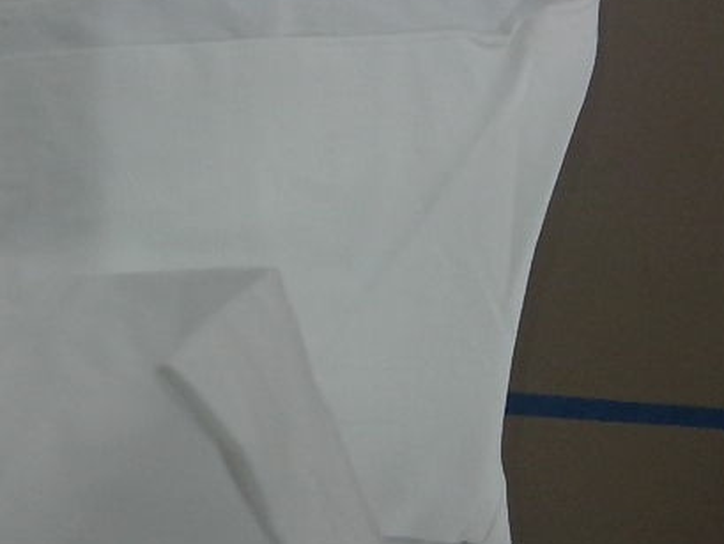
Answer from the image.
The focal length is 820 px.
[request] How far away from the viewer does point (69, 536) sit? Write numbers in words.
[reply] Twenty-eight centimetres
[request] Guess how far point (558, 410) is from the lens. Write numbers in words.
[reply] Thirty-seven centimetres
[request] Please tell me the depth of point (321, 85) as seen from the camera. Write numbers in words.
[reply] Thirty-four centimetres
[request] Depth of point (655, 172) from the viewer? Write numbers in words.
[reply] Thirty-nine centimetres
[request] Is point (278, 153) more than 20 centimetres from where the picture was taken?
[reply] Yep
